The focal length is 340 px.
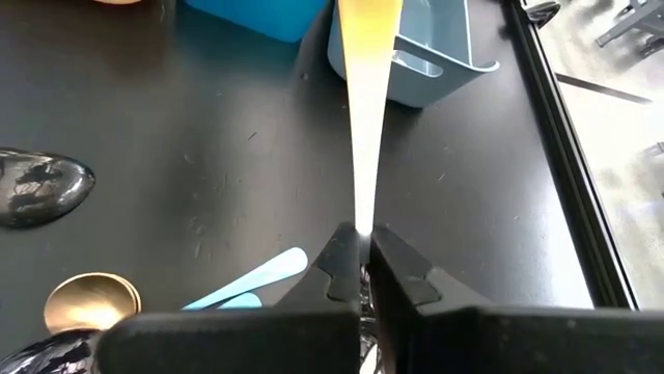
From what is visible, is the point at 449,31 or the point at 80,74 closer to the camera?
the point at 80,74

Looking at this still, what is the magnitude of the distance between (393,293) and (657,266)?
2184mm

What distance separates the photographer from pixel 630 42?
261.6cm

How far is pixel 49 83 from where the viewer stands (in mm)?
223

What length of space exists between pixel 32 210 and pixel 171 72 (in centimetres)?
13.2

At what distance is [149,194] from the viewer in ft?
0.725

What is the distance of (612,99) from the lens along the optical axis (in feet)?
6.866

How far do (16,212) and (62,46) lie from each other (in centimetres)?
12.3

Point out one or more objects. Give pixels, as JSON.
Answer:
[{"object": "orange handle", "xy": [362, 212]}]

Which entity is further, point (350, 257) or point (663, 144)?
point (663, 144)

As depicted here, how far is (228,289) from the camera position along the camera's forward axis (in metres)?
0.214

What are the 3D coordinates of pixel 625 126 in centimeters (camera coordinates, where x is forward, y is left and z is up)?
(200.9, -177.3, 36.9)

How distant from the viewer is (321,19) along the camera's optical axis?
343 millimetres

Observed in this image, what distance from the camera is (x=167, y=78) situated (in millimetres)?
256

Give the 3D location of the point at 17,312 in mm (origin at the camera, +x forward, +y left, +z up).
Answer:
(175, 165, -66)

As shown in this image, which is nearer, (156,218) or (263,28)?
(156,218)

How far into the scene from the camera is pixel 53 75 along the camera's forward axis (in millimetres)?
226

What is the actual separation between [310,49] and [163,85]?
0.140 metres
